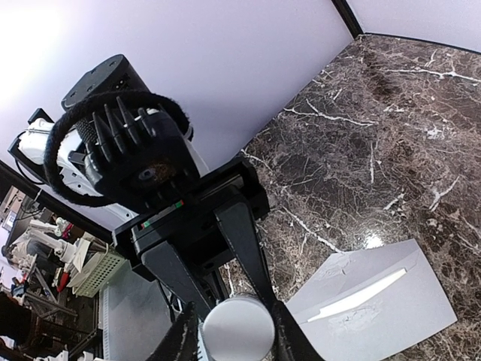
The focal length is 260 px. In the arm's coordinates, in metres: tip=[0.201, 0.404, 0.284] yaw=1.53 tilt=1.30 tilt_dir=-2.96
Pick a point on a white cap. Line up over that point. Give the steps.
White cap: at (239, 331)
Where the gripper would land: (370, 342)
Gap right in the image ≈ 0.010 m (measured parallel to the ground, though from here the point appears left of the landing spot)
Gap up in the image ≈ -0.011 m (measured parallel to the ground, though from here the point appears above the landing spot)
Image right, in the arm's axes = (cos(yaw), sin(yaw)) = (cos(1.53), sin(1.53)) = (0.041, 0.999)
Image up, in the arm's axes = (-sin(yaw), cos(yaw)) = (-0.999, 0.041)
Move = gap right × image right + gap up × image up = 0.010 × (0.041, 0.999) + (-0.011) × (-0.999, 0.041) = (0.011, 0.010) m
Goal = tip + move = (0.201, 0.404) + (0.011, 0.010) = (0.212, 0.414) m
Length of the move = √(0.011² + 0.010²) = 0.015 m
Lined up before moving (within 0.02 m)? 0.015 < 0.02, so yes
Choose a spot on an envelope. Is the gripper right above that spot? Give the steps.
Envelope: at (373, 302)
Where the gripper would land: (370, 342)
Gap right in the image ≈ 0.015 m
Gap up in the image ≈ 0.052 m
Image right, in the arm's axes = (cos(yaw), sin(yaw)) = (cos(1.53), sin(1.53)) = (0.041, 0.999)
Image up, in the arm's axes = (-sin(yaw), cos(yaw)) = (-0.999, 0.041)
Move = gap right × image right + gap up × image up = 0.015 × (0.041, 0.999) + 0.052 × (-0.999, 0.041) = (-0.051, 0.017) m
Goal = tip + move = (0.201, 0.404) + (-0.051, 0.017) = (0.150, 0.421) m
Length of the move = √((-0.051)² + 0.017²) = 0.054 m
Lined up (within 0.02 m)? 0.054 ≥ 0.02, so no
